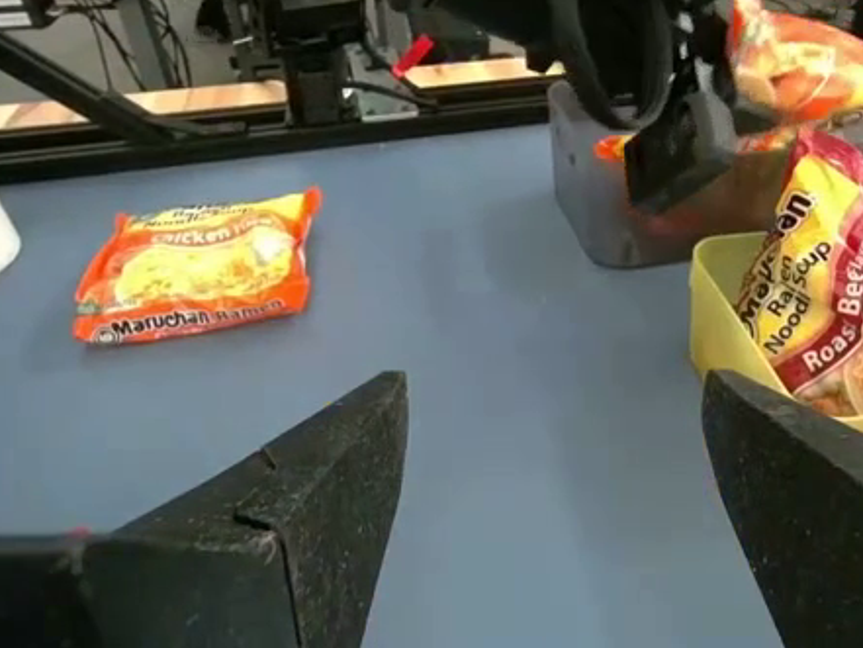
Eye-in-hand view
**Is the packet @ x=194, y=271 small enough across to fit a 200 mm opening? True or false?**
true

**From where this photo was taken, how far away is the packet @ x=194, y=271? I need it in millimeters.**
371 mm

